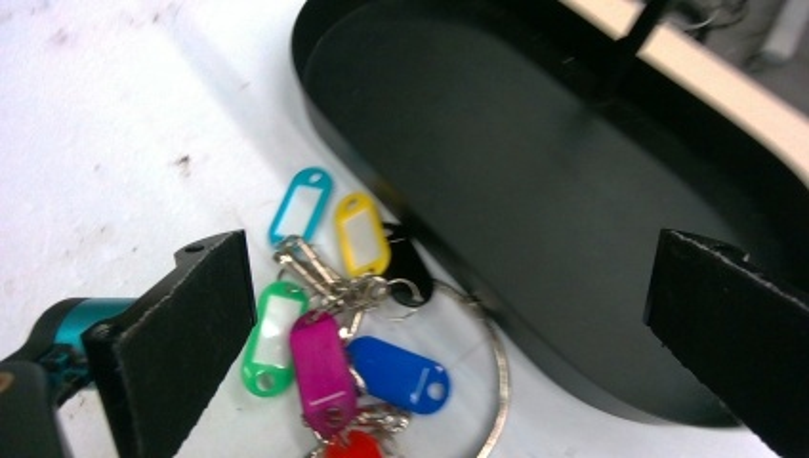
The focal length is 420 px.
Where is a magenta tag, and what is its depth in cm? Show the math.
Pixel: (315, 344)
Edge pixels: (312, 311), (335, 433)
Size in the image = √((335 − 312)² + (433 − 311)²) = 124 px
Physical size ≈ 4.8 cm
Depth = focal length × physical size / size in the image = 420 × 4.8 / 124 = 16.3 cm
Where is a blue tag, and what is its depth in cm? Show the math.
Pixel: (405, 378)
Edge pixels: (351, 358), (447, 396)
Size in the image = √((447 − 351)² + (396 − 358)²) = 103 px
Physical size ≈ 4.3 cm
Depth = focal length × physical size / size in the image = 420 × 4.3 / 103 = 17.5 cm
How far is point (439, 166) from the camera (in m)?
0.22
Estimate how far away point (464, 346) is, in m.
0.18
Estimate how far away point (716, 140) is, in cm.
21.3
